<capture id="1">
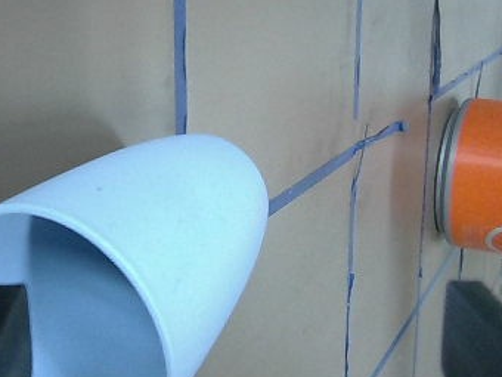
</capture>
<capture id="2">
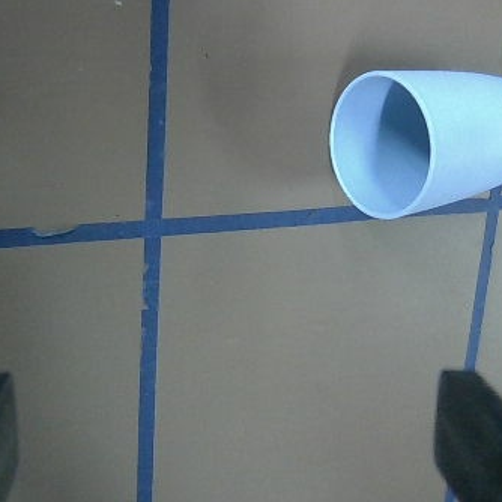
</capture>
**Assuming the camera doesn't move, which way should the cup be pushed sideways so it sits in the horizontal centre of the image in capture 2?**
left

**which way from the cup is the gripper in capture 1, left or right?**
right

